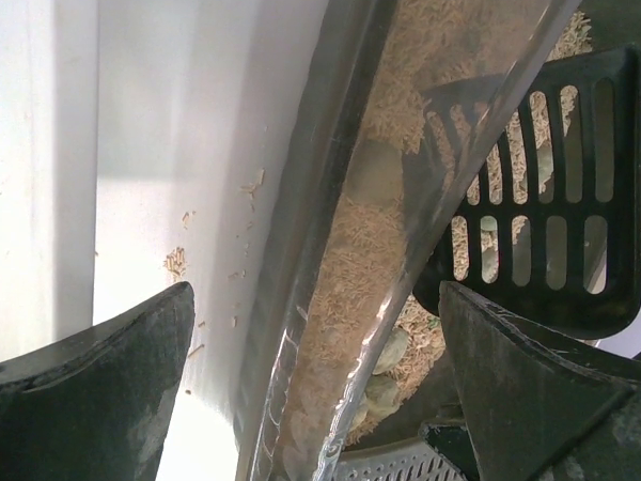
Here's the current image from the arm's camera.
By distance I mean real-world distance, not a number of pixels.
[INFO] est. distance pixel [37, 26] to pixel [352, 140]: 108 mm
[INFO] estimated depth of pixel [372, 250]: 142 mm
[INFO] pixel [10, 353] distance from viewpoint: 165 mm
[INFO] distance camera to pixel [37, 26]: 133 mm
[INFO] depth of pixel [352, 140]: 142 mm
